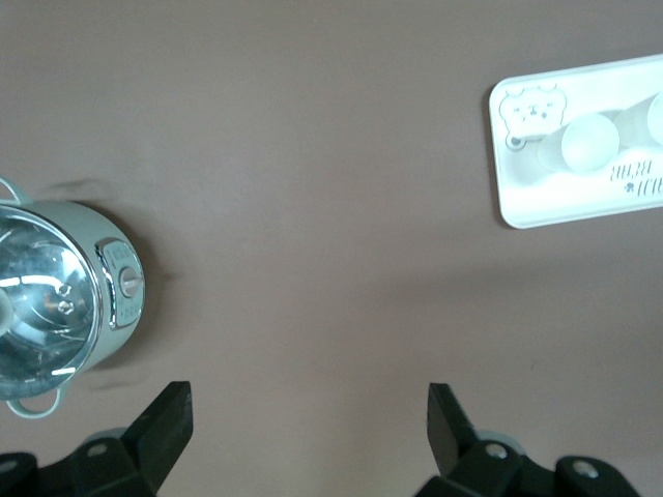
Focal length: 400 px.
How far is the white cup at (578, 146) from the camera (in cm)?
52.8
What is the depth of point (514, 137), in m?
0.601
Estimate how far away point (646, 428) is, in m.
0.662
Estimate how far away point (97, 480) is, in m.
0.095
